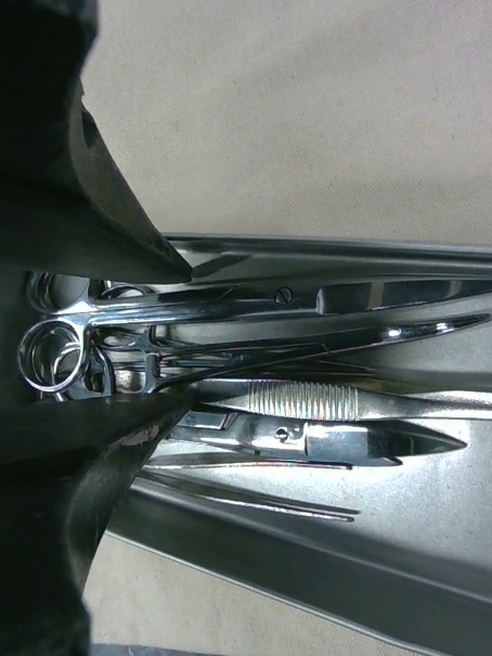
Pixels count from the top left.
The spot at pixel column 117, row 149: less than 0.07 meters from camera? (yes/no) no
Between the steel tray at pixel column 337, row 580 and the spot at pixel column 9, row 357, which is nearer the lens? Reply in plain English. The steel tray at pixel column 337, row 580 is closer to the camera.
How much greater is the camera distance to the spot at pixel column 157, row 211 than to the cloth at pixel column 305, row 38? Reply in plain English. The spot at pixel column 157, row 211 sits 0.022 meters further back.
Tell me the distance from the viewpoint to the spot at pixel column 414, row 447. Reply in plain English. 0.124 meters.
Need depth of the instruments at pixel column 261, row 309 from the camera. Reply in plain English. Roughly 0.140 meters.
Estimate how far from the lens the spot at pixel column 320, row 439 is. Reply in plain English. The spot at pixel column 320, row 439 sits about 0.133 meters away.
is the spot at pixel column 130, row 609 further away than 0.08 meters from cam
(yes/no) yes
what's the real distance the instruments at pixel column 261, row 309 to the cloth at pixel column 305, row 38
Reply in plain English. Close to 0.077 meters.
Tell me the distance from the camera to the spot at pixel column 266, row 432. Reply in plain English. Approximately 0.139 meters.
